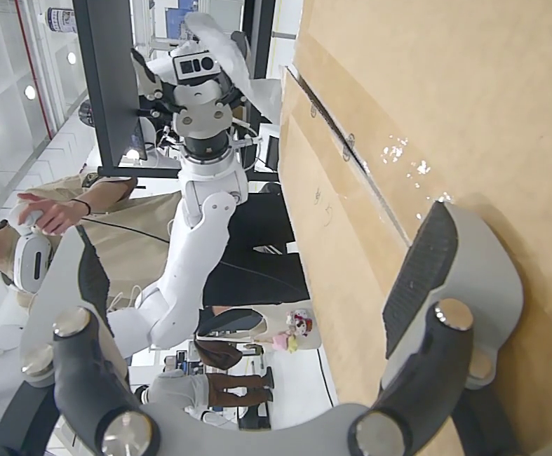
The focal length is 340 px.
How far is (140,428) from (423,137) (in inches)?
4.63

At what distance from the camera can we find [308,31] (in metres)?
0.246

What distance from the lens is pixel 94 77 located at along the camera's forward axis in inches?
23.54

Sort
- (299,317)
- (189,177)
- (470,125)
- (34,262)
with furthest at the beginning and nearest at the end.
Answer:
(299,317)
(34,262)
(189,177)
(470,125)

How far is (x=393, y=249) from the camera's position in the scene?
143 millimetres

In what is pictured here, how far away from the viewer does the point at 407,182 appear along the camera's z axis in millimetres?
130

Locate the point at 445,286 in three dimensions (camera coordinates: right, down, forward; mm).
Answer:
(38, 14, 80)

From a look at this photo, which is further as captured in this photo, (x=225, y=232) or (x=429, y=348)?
(x=225, y=232)

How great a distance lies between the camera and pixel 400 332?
0.276 ft

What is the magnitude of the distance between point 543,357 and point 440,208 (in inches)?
1.62

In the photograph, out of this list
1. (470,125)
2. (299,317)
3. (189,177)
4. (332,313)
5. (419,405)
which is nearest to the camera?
(419,405)

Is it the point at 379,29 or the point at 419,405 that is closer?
the point at 419,405

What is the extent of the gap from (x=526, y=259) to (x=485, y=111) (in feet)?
0.137

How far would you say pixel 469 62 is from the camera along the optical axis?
97mm

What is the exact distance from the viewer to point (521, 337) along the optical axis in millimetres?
84

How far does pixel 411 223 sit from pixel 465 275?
0.164ft

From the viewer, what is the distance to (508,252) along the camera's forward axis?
0.088 metres

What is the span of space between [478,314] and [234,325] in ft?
4.138

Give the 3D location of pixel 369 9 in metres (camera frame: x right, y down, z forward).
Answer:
(0.046, -0.106, 0.156)

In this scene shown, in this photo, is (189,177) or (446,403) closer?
(446,403)

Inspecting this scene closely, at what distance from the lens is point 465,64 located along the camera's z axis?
3.89 inches

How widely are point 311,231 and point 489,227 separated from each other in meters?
0.154

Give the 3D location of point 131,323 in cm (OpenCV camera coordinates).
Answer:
(-25.3, 17.0, 59.7)
